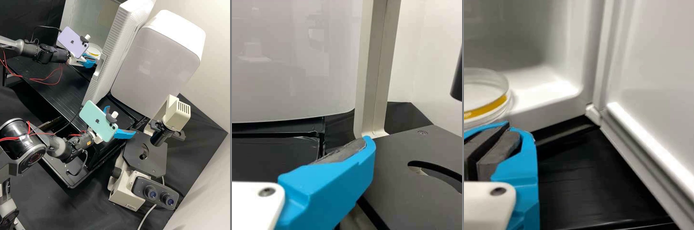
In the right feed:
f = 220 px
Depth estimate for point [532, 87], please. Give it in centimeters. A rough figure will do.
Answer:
Estimated at 27 cm.
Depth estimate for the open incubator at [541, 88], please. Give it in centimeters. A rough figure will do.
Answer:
Estimated at 27 cm.
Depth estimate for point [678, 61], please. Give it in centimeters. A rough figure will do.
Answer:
Estimated at 15 cm.
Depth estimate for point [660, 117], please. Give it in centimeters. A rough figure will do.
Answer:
Estimated at 18 cm.
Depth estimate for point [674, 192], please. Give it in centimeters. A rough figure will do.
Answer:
Estimated at 18 cm.
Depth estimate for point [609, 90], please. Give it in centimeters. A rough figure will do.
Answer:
Estimated at 24 cm.
